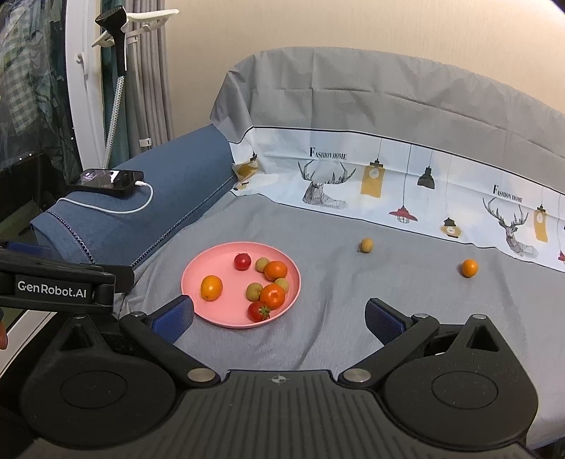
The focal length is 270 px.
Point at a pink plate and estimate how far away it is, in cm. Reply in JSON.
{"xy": [226, 311], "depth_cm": 39.0}
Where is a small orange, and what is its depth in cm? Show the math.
Pixel: (273, 293)
Edge pixels: (263, 288), (282, 304)
Size in the image = √((282 − 263)² + (304 − 288)²) = 25 px
True size ≈ 3.7 cm
Depth = focal length × true size ÷ size in the image = 270 × 3.7 ÷ 25 = 40.0 cm
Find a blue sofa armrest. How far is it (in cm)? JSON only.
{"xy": [189, 172], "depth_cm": 55.8}
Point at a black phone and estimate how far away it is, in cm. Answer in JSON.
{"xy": [118, 184], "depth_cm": 39.6}
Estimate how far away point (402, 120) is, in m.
0.628
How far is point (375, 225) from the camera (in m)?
0.602
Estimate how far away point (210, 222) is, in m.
0.577
